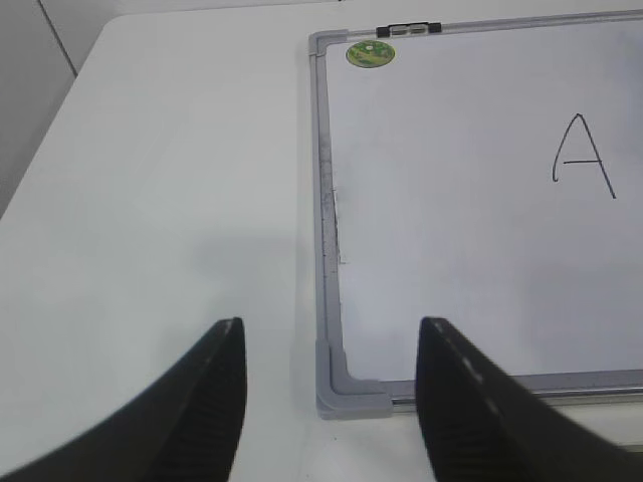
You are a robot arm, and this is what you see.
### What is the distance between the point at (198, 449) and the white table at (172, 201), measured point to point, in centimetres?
It's about 38.8 centimetres.

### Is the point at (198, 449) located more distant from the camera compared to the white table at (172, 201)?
No.

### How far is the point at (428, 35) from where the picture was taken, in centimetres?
58.6 centimetres or so.

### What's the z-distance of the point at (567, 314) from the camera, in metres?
Approximately 0.345 metres.

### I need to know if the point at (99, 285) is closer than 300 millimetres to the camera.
No.

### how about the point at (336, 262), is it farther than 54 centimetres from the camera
No.

